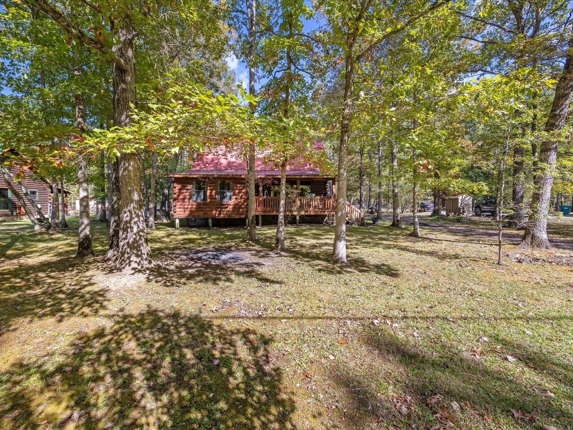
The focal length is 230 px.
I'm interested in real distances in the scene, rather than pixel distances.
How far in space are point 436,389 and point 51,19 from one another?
521 inches

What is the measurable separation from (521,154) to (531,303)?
11.4 meters

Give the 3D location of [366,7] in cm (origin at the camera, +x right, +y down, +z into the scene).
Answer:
(182, -477, 543)

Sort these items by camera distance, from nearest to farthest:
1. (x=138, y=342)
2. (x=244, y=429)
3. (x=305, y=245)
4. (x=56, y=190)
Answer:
(x=244, y=429), (x=138, y=342), (x=305, y=245), (x=56, y=190)

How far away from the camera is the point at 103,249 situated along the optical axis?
8273 millimetres

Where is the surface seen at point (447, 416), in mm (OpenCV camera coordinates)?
(1481, 1861, 2215)

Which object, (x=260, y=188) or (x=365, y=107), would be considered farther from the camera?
(x=260, y=188)

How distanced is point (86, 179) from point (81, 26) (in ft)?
14.2

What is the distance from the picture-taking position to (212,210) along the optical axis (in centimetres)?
1520

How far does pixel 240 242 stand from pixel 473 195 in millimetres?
8845

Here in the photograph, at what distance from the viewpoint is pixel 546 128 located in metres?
7.98

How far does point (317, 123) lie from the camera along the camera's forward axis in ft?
18.2

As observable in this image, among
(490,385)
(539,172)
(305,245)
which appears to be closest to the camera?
(490,385)

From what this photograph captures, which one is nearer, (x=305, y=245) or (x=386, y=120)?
(x=386, y=120)

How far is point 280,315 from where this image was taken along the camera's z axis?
389cm

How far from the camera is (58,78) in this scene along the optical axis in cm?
993

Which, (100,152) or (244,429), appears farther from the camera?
(100,152)

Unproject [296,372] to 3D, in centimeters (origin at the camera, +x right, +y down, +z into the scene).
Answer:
(10, 181, 269)

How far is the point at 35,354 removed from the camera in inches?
109

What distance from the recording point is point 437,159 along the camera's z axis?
6205 mm

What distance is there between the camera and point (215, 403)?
2.27 meters

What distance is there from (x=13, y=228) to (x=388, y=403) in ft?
67.7

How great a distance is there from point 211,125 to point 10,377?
3901 millimetres
